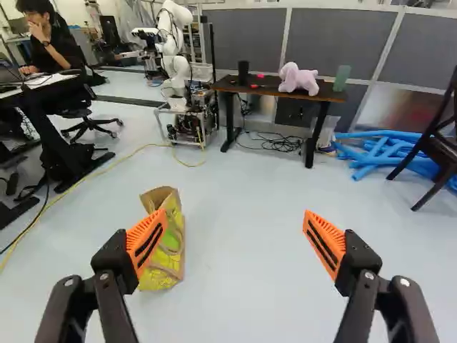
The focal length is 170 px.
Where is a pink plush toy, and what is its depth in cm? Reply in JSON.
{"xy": [298, 79], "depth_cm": 122.8}
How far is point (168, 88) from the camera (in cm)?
153.5
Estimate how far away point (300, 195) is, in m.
1.369
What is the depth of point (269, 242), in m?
1.071
